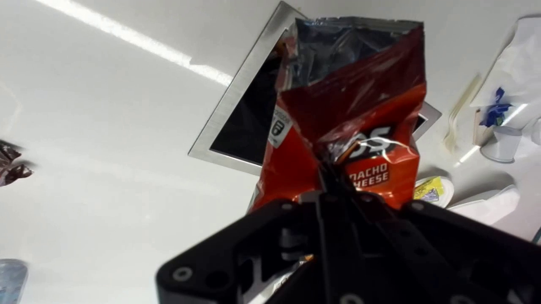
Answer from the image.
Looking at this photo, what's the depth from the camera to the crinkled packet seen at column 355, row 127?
14.6 cm

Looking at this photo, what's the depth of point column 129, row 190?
35.8 cm

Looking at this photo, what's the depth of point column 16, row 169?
29.2 cm

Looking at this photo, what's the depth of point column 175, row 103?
30.3 cm

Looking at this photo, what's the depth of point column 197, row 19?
25.9 cm

